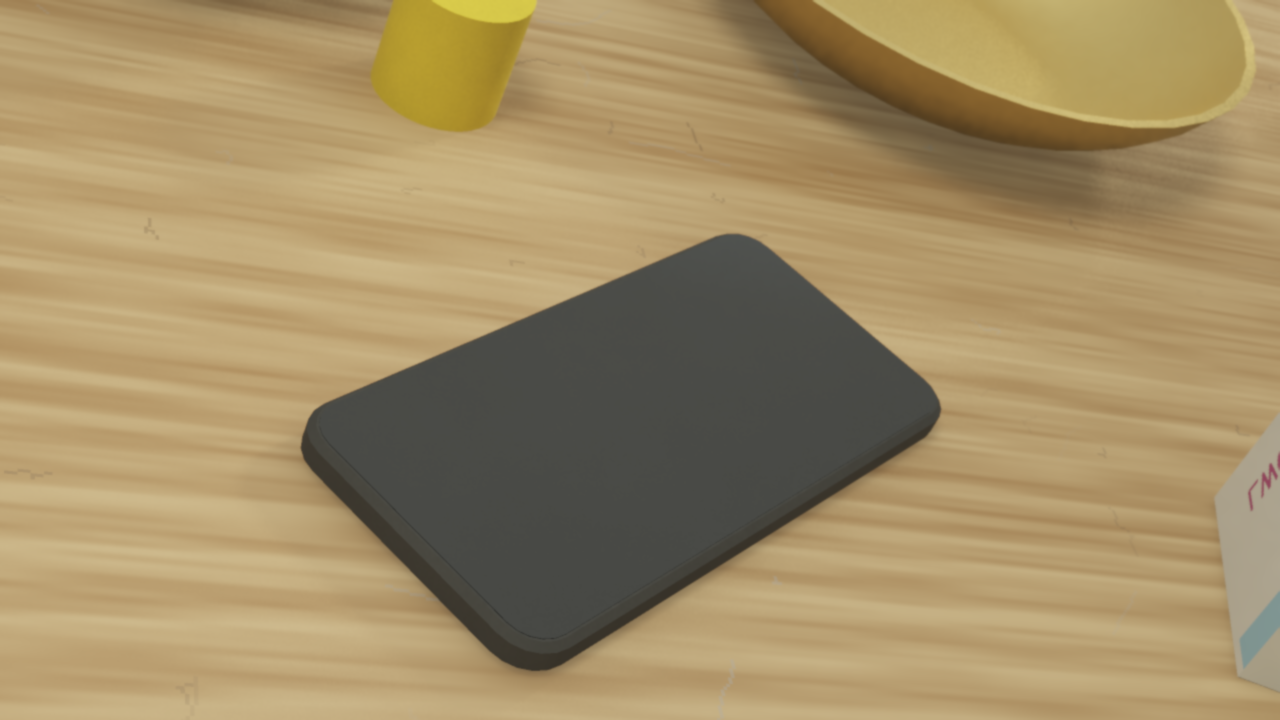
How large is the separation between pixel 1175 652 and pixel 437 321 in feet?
0.568

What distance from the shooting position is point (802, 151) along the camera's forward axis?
1.709ft

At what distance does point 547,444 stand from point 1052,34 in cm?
29.5

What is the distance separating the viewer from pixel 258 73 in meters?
0.461

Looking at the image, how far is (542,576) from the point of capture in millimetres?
362

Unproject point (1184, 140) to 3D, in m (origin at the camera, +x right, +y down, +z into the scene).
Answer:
(0.167, -0.068, 0.604)

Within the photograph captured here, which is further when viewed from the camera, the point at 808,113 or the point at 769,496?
the point at 808,113

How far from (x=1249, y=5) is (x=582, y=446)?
1.349 ft

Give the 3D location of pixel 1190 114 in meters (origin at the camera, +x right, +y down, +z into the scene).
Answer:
(0.156, -0.069, 0.555)

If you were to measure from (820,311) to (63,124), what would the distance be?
17.3cm

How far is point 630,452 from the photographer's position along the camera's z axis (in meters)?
0.395

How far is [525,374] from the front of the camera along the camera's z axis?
40.2 cm

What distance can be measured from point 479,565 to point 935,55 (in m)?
0.280

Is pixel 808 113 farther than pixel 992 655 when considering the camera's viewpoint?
Yes

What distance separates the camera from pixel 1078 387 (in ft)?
1.588

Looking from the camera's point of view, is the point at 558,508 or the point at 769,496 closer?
the point at 558,508

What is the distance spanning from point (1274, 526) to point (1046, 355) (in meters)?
0.079

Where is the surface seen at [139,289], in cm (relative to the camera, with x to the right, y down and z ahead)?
(-10.0, -1.4, 39.3)

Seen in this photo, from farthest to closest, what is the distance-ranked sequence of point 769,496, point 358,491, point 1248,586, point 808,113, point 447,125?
point 808,113 > point 447,125 > point 1248,586 > point 769,496 > point 358,491

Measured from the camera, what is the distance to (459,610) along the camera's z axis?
13.97 inches

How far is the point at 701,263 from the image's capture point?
17.81 inches

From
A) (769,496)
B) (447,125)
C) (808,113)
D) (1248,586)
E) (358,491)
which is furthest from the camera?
(808,113)

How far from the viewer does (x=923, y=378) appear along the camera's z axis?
45.0 cm
